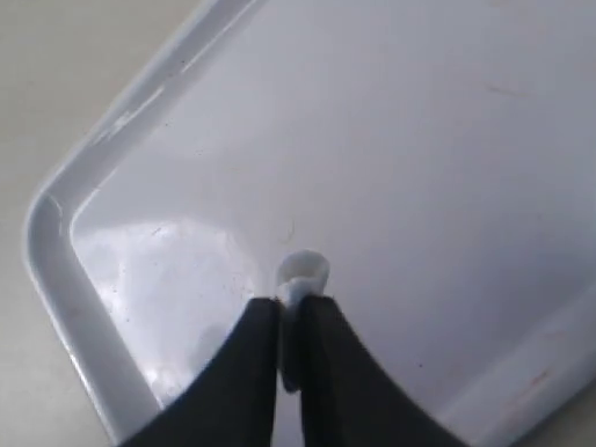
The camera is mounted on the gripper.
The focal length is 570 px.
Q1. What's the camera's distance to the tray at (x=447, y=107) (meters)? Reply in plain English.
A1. In this image, the depth of the tray at (x=447, y=107) is roughly 0.196 m.

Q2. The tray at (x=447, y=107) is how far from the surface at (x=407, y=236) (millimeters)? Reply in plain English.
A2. The direct distance between the surface at (x=407, y=236) and the tray at (x=447, y=107) works out to 47 mm.

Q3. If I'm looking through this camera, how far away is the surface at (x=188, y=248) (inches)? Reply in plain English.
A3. The distance between the lens and the surface at (x=188, y=248) is 9.2 in.

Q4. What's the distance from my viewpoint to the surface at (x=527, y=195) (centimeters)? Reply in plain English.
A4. The surface at (x=527, y=195) sits 18.2 cm from the camera.

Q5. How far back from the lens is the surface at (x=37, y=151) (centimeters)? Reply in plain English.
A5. The surface at (x=37, y=151) is at a depth of 28.5 cm.

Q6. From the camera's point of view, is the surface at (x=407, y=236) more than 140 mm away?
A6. Yes

